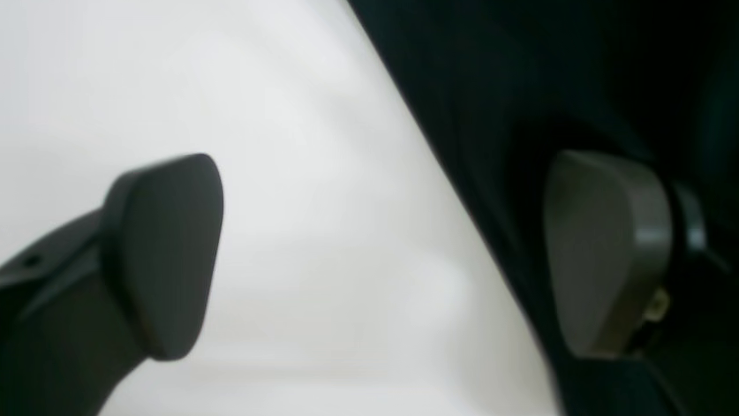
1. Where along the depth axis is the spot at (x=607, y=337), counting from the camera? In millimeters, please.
The spot at (x=607, y=337) sits about 76 mm away.
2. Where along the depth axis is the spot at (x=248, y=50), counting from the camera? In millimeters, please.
The spot at (x=248, y=50) sits about 217 mm away.
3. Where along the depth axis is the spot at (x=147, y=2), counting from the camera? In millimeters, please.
The spot at (x=147, y=2) sits about 235 mm away.
